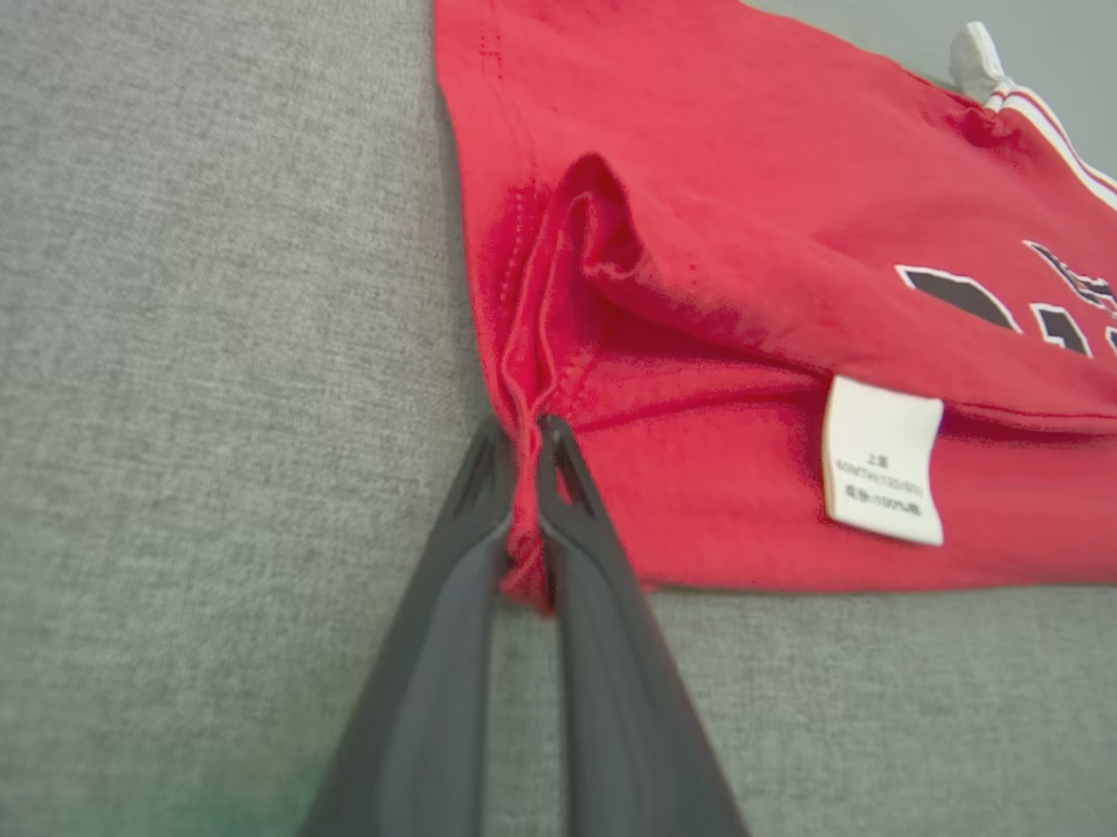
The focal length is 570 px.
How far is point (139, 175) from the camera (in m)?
0.100
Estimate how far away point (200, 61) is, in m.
0.116
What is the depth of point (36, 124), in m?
0.098
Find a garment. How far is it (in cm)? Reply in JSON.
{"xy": [711, 243], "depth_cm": 11.0}
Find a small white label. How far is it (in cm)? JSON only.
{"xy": [877, 419], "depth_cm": 12.7}
